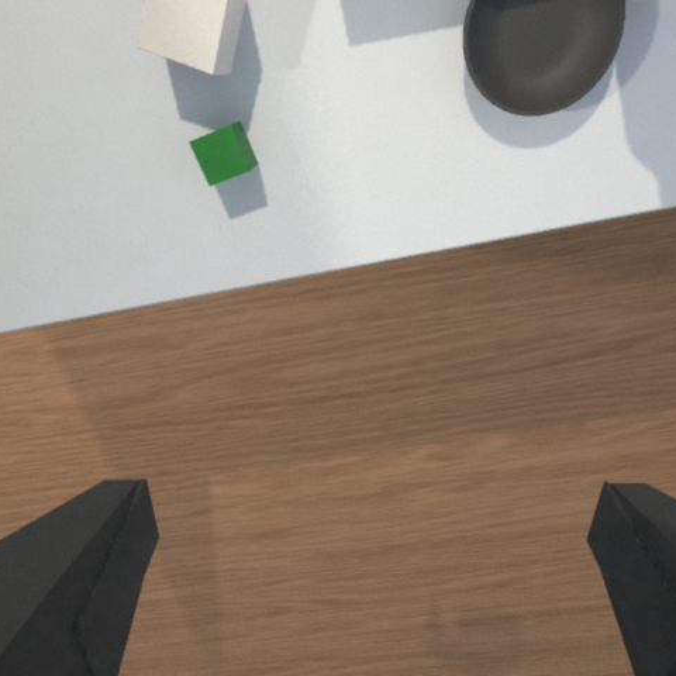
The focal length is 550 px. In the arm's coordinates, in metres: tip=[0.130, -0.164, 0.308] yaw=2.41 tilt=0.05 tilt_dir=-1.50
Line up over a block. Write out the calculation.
Block: pixel (224, 154)
Going straight down, the gripper lands at: (370, 179)
Error right in the picture: about -0.095 m
Error up in the picture: about 0.020 m
Picture right, in the arm's axes = (cos(yaw), sin(yaw)) = (cos(2.41), sin(2.41)) = (-0.744, 0.668)
Picture up, in the arm's axes = (-sin(yaw), cos(yaw)) = (-0.668, -0.744)
Move = error right * picture right + error up * picture up = -0.095 * (-0.744, 0.668) + 0.020 * (-0.668, -0.744) = (0.057, -0.078) m
Target = tip + move = (0.130, -0.164) + (0.057, -0.078) = (0.187, -0.242) m
Length of the move = sqrt(0.057^2 + (-0.078)^2) = 0.097 m
Lined up already (within 0.02 m)? 0.097 >= 0.02, so no
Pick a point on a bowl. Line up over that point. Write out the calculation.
Bowl: pixel (540, 51)
Going straight down, the gripper lands at: (370, 179)
Error right in the picture: about 0.103 m
Error up in the picture: about 0.079 m
Picture right, in the arm's axes = (cos(yaw), sin(yaw)) = (cos(2.41), sin(2.41)) = (-0.744, 0.668)
Picture up, in the arm's axes = (-sin(yaw), cos(yaw)) = (-0.668, -0.744)
Move = error right * picture right + error up * picture up = 0.103 * (-0.744, 0.668) + 0.079 * (-0.668, -0.744) = (-0.129, 0.010) m
Target = tip + move = (0.130, -0.164) + (-0.129, 0.010) = (0.001, -0.154) m
Length of the move = sqrt((-0.129)^2 + 0.010^2) = 0.129 m
Lined up already (within 0.02 m)? 0.129 >= 0.02, so no
